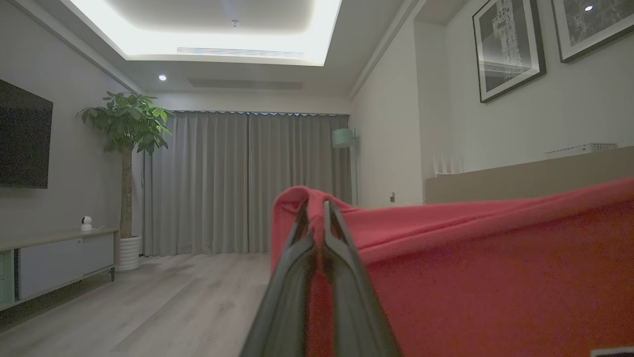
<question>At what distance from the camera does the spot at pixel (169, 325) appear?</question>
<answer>The depth is 1.408 m.</answer>
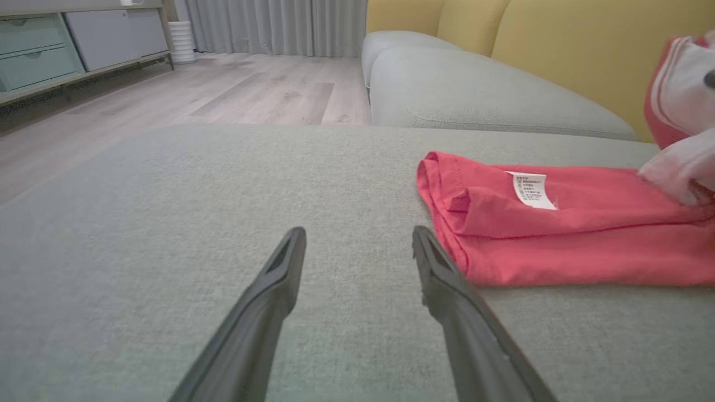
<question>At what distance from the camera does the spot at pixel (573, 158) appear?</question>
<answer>The depth is 0.309 m.</answer>
